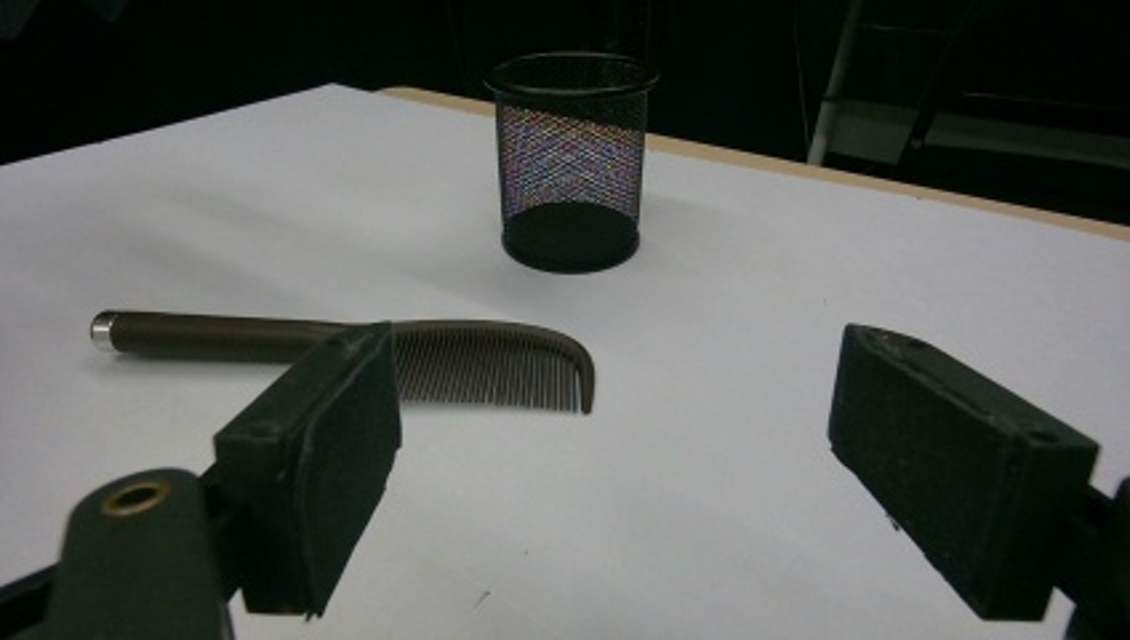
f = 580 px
### vertically in the picture, does the cup go down or up to reach the comb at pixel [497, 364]?
A. up B. down
B. down

### is the cup less than 0.1 m across
A. No B. Yes
B. Yes

